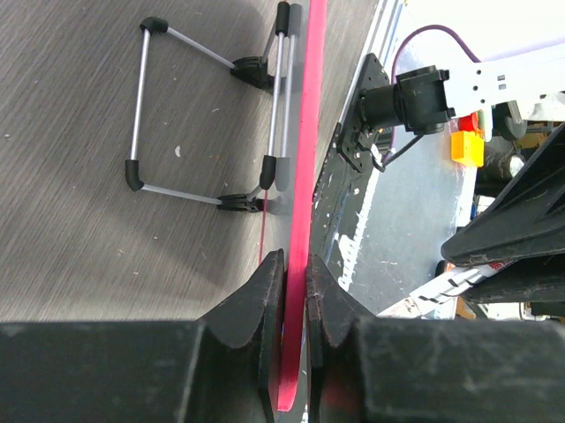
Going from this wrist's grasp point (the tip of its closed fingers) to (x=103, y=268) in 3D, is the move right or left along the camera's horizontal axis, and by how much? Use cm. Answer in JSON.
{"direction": "left", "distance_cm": 14.6}

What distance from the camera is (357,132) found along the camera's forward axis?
57.0 centimetres

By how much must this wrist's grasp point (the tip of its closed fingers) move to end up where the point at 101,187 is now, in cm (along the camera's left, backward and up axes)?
(14.8, -16.0, 3.8)

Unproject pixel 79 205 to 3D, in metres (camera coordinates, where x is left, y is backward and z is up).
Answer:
(0.155, -0.296, 0.004)

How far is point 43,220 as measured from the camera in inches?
11.00

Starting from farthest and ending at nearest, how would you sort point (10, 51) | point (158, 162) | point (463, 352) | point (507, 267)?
point (158, 162) > point (10, 51) > point (507, 267) > point (463, 352)

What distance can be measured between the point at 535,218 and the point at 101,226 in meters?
0.29

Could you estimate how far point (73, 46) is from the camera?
297mm

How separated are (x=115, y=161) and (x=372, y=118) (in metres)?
0.39

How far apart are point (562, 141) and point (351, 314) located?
12.4cm

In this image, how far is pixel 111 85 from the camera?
1.040 ft

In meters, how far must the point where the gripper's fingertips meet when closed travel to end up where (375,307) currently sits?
0.50

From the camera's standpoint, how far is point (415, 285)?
0.73 metres

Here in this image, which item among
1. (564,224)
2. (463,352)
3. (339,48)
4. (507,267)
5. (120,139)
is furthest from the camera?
(339,48)

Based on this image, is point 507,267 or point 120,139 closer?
point 507,267

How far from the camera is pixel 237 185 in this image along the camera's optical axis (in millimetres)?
411

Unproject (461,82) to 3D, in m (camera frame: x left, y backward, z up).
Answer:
(-0.220, -0.459, 0.159)

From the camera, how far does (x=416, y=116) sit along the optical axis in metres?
0.51

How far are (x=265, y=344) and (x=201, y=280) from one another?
304mm

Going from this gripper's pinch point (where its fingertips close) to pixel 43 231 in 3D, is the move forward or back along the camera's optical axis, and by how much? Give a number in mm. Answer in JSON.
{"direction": "forward", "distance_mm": 130}

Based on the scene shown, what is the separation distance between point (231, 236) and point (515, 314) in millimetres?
946

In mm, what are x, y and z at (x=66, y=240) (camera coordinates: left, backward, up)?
(161, -290, -21)

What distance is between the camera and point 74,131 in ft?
0.97

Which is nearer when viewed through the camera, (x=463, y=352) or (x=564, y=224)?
(x=463, y=352)

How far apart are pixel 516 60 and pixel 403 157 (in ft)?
0.97

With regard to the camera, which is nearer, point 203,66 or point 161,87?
point 161,87

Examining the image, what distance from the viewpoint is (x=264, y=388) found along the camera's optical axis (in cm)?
8.2
